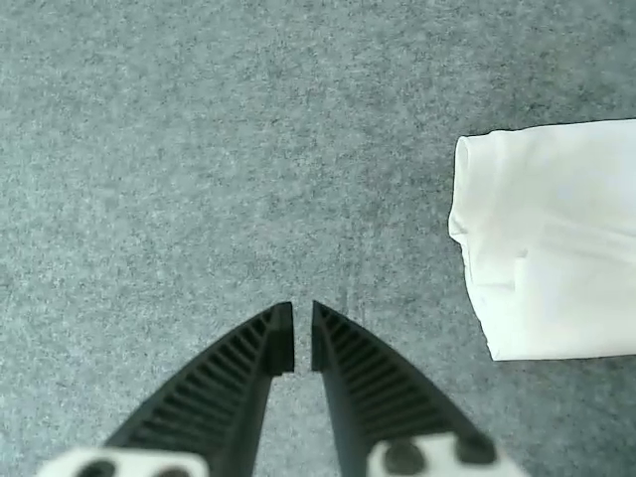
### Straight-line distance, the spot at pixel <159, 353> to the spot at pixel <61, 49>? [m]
~0.268 metres

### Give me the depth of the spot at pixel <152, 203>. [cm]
~34.1 centimetres

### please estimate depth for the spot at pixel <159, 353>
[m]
~0.326 metres

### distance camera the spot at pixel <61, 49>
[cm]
~37.8 centimetres

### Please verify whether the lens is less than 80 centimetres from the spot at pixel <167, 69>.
yes

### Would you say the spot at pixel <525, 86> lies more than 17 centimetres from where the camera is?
yes

